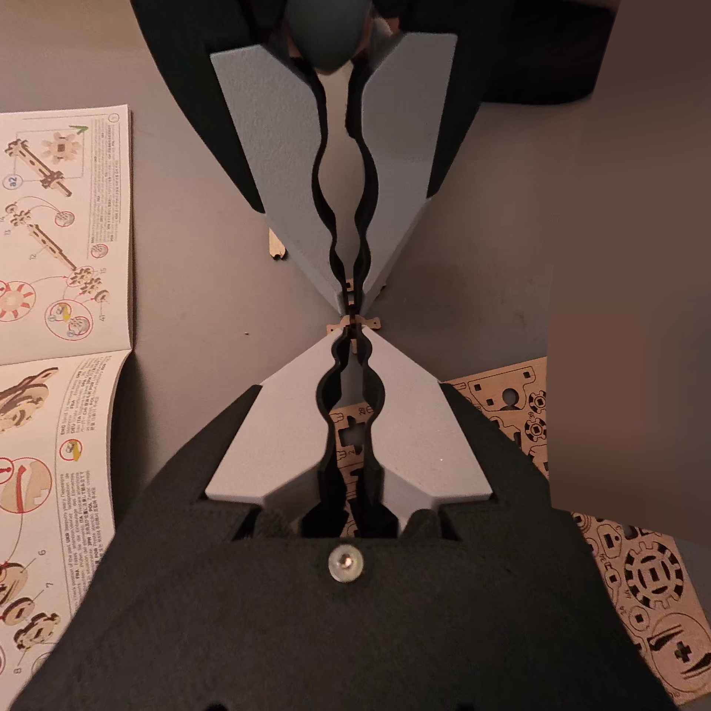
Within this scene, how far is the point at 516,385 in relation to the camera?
16.2 centimetres

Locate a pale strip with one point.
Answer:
(354, 347)

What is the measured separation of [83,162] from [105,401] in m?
0.145

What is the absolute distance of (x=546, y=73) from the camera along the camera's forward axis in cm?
19.3

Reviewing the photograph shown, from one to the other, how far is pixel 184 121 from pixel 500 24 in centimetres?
18.7

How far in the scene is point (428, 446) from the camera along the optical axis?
7.5 centimetres

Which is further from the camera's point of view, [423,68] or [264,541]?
[423,68]

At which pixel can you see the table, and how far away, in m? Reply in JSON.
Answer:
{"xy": [200, 230], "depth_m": 0.169}

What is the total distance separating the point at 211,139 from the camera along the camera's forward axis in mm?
87

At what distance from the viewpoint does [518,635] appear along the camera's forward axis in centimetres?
4.2

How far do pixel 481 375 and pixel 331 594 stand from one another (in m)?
0.138

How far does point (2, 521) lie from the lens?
121mm

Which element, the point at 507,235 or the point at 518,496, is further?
the point at 507,235

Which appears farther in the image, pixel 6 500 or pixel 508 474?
pixel 6 500

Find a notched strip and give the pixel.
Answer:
(349, 285)

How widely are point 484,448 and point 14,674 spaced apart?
20.3cm

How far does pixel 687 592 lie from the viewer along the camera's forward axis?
5.70 inches

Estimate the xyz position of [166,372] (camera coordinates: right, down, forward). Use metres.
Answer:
(-0.096, 0.009, 0.152)

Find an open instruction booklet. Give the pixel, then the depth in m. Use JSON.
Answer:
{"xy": [65, 269], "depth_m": 0.157}

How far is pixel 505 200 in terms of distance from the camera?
0.617 feet

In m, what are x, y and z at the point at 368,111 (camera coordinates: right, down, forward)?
(0.004, -0.071, 0.086)
